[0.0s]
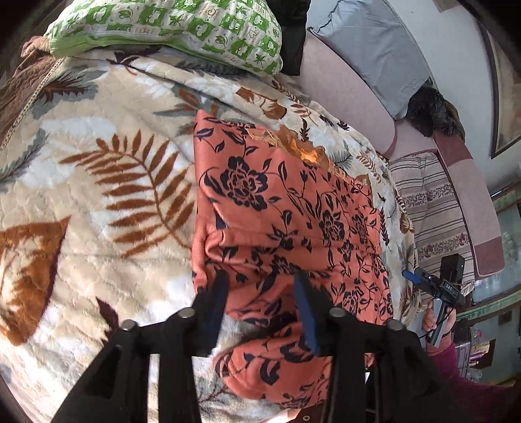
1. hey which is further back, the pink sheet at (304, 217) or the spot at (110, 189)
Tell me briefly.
The pink sheet at (304, 217) is further away.
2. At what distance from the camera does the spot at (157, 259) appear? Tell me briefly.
About 163 millimetres from the camera.
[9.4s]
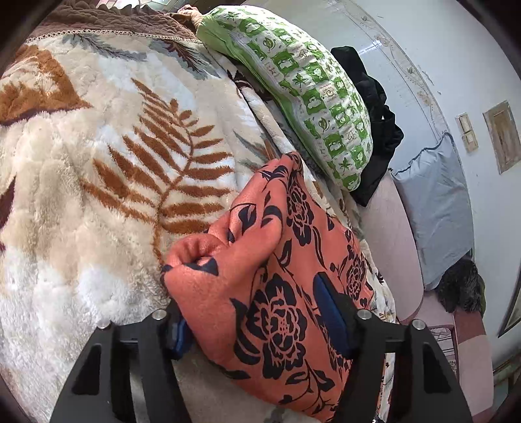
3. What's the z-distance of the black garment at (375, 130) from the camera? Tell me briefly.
459 millimetres.
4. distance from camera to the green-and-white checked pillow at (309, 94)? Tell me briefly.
The depth is 303 millimetres.
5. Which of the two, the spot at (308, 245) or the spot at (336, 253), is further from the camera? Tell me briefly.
The spot at (336, 253) is further away.
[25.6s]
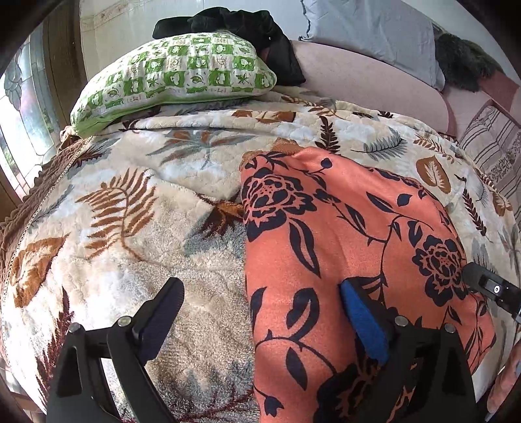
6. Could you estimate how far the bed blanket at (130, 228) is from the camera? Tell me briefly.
I'd say 181 millimetres.
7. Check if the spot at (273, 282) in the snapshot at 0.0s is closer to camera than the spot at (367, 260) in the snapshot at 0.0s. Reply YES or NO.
YES.
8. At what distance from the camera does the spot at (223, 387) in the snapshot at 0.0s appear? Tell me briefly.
Depth: 153 millimetres.
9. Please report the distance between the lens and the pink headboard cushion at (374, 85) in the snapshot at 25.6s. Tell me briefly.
I'd estimate 419 millimetres.
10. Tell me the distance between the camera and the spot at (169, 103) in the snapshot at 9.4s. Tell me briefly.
It's about 162 millimetres away.
